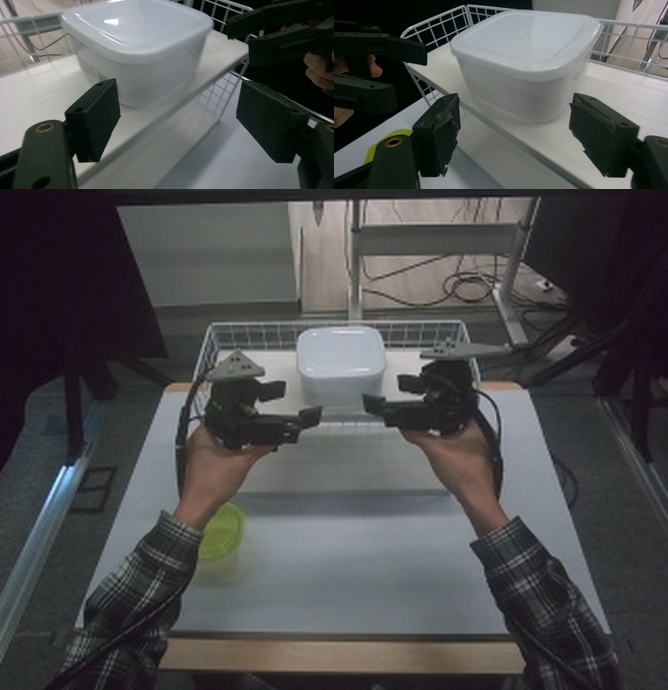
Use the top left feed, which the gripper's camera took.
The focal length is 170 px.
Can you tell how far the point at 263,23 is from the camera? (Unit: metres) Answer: Approx. 0.189 metres.
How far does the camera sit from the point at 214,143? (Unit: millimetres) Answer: Approx. 373 millimetres.
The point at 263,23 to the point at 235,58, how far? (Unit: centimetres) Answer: Approx. 6.3 centimetres.
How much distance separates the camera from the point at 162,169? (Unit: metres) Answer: Approx. 0.306 metres.
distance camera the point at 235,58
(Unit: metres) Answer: Approx. 0.245 metres.
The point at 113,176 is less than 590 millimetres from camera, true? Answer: Yes.
